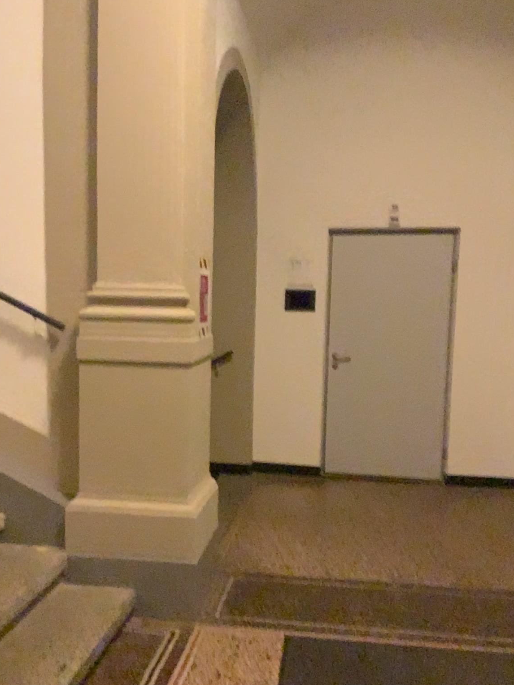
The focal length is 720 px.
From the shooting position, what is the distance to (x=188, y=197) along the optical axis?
3.20 m

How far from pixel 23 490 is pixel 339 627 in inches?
62.3

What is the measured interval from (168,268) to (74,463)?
3.45 ft

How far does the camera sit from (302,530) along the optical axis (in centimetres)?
432

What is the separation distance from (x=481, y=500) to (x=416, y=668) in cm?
229

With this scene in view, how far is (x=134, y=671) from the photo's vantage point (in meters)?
2.69

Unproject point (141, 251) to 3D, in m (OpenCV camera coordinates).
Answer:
(-0.52, -0.41, 3.22)

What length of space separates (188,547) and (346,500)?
191 cm

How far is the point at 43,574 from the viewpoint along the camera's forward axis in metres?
3.09

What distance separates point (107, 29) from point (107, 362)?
147 cm

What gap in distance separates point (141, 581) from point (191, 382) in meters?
0.93

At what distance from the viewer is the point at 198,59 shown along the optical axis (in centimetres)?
337

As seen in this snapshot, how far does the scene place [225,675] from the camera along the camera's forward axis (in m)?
2.74

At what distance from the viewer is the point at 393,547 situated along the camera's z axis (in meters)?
4.14

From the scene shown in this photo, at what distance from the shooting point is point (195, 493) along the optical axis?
3218 mm

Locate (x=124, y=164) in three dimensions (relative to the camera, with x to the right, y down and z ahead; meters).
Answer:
(-0.59, -0.80, 3.23)

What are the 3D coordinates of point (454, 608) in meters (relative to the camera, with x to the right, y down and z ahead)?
(0.95, 1.28, 3.42)

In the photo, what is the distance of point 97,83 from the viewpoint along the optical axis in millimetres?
3227
